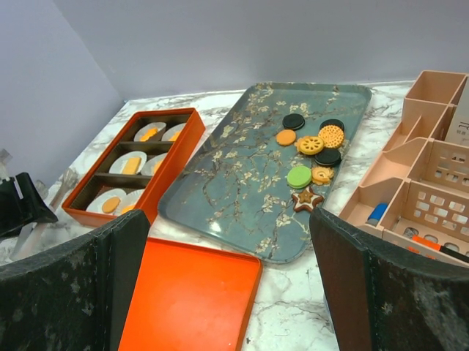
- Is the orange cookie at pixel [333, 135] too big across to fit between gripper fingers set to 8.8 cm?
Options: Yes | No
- No
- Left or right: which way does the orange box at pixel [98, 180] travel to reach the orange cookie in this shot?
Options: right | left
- right
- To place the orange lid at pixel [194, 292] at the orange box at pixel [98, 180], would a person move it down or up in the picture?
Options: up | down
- up
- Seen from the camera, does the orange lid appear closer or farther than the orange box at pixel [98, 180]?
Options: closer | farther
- closer
